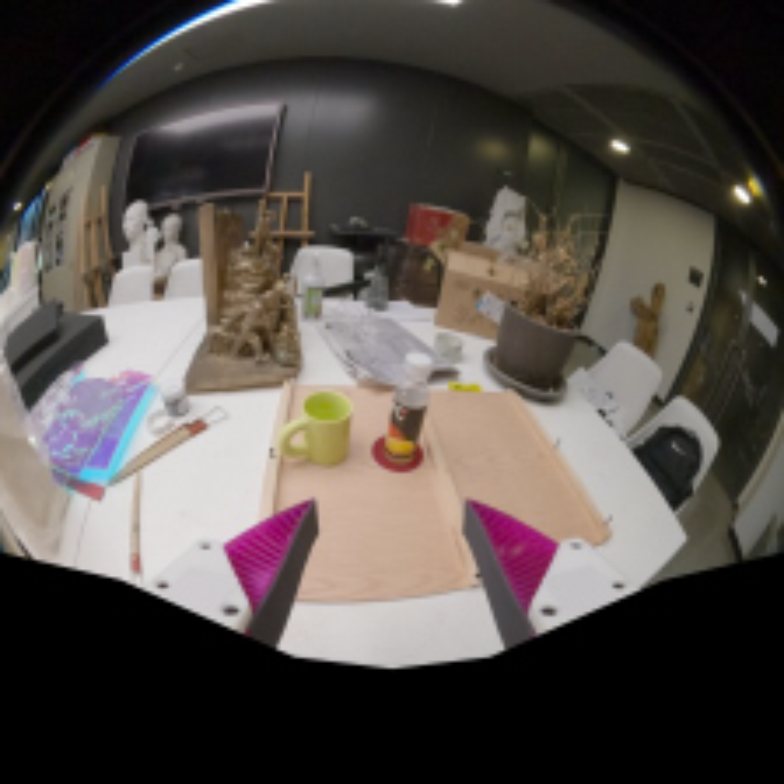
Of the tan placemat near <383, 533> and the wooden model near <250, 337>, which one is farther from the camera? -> It would be the wooden model.
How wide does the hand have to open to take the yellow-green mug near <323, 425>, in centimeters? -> Probably around 8.8 cm.
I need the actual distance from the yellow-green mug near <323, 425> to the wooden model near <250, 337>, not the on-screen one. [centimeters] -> Estimated: 32.6 cm.
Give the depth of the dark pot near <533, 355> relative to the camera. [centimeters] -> It's about 71.3 cm away.
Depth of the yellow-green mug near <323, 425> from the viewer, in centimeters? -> Around 42.5 cm.
